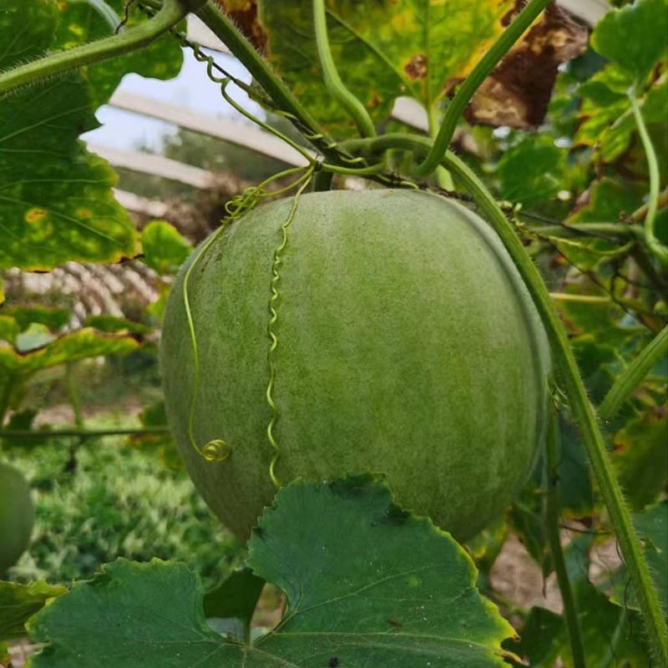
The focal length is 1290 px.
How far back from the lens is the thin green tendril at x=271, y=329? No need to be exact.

76 centimeters.

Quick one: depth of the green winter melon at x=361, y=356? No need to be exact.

75 centimeters.

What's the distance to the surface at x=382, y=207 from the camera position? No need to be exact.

79 centimeters.

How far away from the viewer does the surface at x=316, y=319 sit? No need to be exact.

76 centimeters.

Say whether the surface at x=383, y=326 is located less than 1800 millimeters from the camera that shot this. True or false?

True.

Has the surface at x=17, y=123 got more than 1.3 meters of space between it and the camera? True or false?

False.

